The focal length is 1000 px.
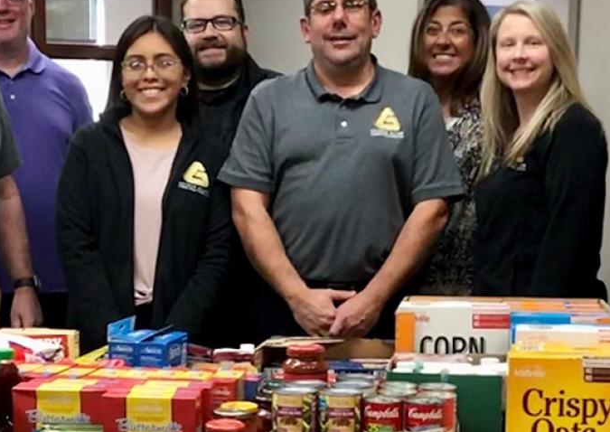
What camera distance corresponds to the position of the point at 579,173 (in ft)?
9.27

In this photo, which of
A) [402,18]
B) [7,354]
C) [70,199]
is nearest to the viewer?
[7,354]

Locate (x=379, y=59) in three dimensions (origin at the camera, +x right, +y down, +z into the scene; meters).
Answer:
(0.37, -0.77, 4.98)

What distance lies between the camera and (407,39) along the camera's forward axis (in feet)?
15.4

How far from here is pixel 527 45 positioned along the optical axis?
297 centimetres

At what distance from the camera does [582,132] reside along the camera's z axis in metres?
2.86

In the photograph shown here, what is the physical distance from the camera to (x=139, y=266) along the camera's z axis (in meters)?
2.81

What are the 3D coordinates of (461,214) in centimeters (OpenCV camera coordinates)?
(49, 0, 317)

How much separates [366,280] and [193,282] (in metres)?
0.49

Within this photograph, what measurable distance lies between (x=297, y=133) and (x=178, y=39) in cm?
43

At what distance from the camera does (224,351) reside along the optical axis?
2241 mm

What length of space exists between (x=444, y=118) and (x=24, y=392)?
1.82 m

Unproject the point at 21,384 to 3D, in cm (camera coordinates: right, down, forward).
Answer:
(-51, 30, 179)

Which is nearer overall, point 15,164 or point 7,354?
point 7,354

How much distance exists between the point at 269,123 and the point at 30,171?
991 millimetres

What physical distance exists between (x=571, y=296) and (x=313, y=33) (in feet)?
3.49

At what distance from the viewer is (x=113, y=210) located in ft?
9.17

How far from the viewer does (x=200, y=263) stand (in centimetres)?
286

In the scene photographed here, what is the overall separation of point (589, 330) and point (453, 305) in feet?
1.03

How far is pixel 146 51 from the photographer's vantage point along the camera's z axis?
2.81 meters

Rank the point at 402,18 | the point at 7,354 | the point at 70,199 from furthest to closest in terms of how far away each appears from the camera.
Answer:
the point at 402,18, the point at 70,199, the point at 7,354

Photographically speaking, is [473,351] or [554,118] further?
[554,118]

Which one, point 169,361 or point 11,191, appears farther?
point 11,191
